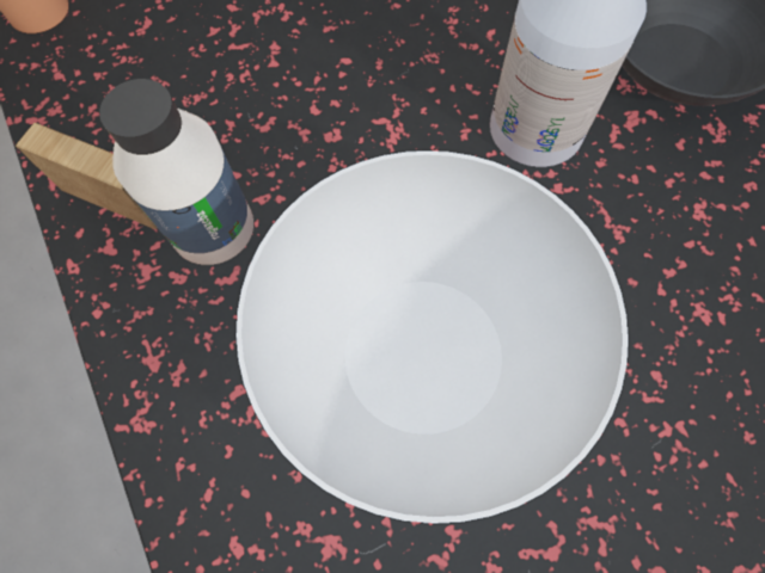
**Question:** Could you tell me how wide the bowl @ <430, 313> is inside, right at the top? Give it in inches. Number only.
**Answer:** 6.2

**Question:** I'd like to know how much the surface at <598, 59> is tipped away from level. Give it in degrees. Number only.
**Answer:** 90

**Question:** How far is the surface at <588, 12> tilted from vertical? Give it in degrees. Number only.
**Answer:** 31

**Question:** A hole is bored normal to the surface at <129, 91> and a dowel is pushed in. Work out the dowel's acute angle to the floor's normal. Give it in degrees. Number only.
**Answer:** 0

